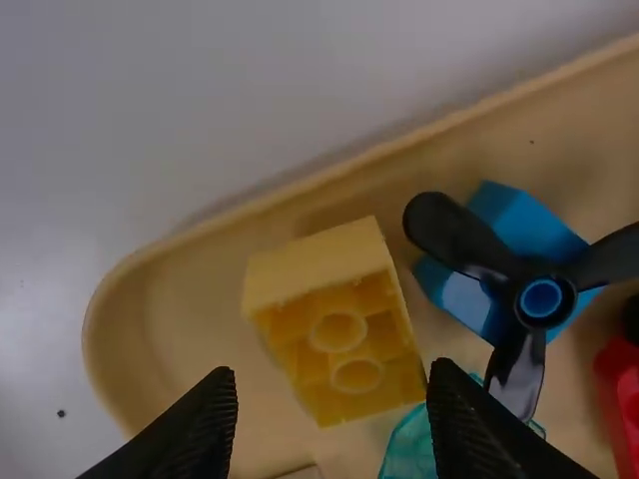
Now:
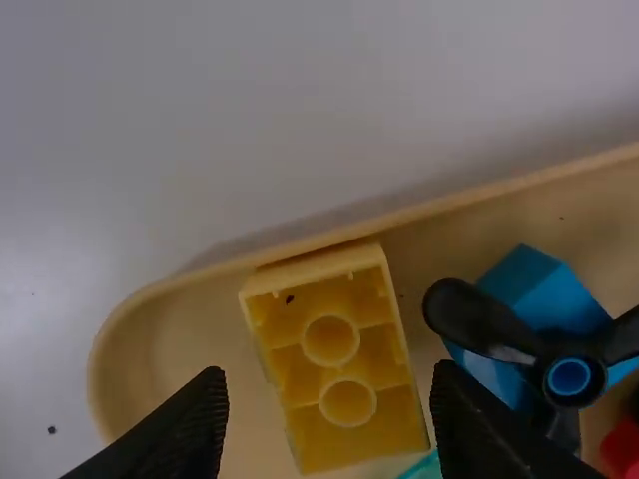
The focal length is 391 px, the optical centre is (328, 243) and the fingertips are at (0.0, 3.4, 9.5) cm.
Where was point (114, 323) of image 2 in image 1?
[104, 294]
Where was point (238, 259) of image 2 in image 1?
[225, 214]
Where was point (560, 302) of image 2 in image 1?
[539, 232]
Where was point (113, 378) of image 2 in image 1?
[110, 352]
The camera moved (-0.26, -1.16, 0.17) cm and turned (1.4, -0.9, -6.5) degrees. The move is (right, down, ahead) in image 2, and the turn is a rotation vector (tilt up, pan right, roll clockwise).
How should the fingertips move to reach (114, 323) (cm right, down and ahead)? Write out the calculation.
In image 1: (104, 294)
Lens distortion: small
With the camera's turn undone = (104, 294) rotated by (-1.4, 0.9, 6.5) degrees = (107, 278)
Disparity in y = 278 - 323 = -45 px
Pixels from centre = 278 - 243 = 35 px
Depth = (focal length · move down - pixels from centre · move ahead) / disparity = (391 · (-1.16) - 35 · 0.17) / (-45) = (-453.56 - 5.95) / (-45) = -459.51 / (-45) = 10.2 cm
Right of the camera = (x - centre x) · depth / focal length = (114 - 328) · 10.2 / 391 = -5.6 cm
Down from the camera = (y - centre y) · depth / focal length = (323 - 243) · 10.2 / 391 = 2.1 cm
From the fingertips = (right, down, depth) - fingertips = (-5.6, 2.1, 10.2) - (0.0, 3.4, 9.5) = (-5.6, -1.3, 0.7) cm
Between the fingers? no
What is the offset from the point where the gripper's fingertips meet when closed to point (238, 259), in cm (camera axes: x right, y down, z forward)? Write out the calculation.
In image 1: (225, 214)
Lens distortion: small
With the camera's turn undone = (225, 214) rotated by (-1.4, 0.9, 6.5) degrees = (235, 213)
Disparity in y = 213 - 259 = -46 px
Pixels from centre = 213 - 243 = -30 px
Depth = (focal length · move down - pixels from centre · move ahead) / disparity = (391 · (-1.16) - (-30) · 0.17) / (-46) = (-453.56 - (-5.1)) / (-46) = -448.46 / (-46) = 9.7 cm
Right of the camera = (x - centre x) · depth / focal length = (238 - 328) · 9.7 / 391 = -2.2 cm
Down from the camera = (y - centre y) · depth / focal length = (259 - 243) · 9.7 / 391 = 0.4 cm
From the fingertips = (right, down, depth) - fingertips = (-2.2, 0.4, 9.7) - (0.0, 3.4, 9.5) = (-2.2, -3.0, 0.2) cm
Between the fingers? no
